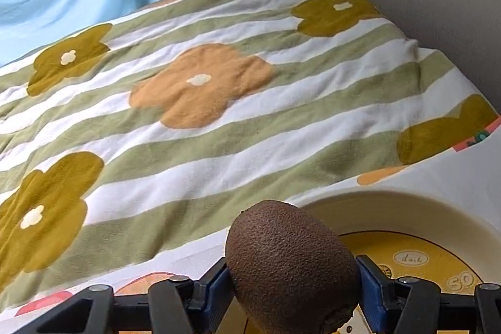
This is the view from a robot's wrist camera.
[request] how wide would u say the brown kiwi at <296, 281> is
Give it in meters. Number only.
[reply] 0.044
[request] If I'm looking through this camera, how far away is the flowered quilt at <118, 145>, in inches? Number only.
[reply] 22.9
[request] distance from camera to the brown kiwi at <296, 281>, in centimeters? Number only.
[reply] 11.9
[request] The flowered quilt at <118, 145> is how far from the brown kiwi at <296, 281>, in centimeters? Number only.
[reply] 56.3
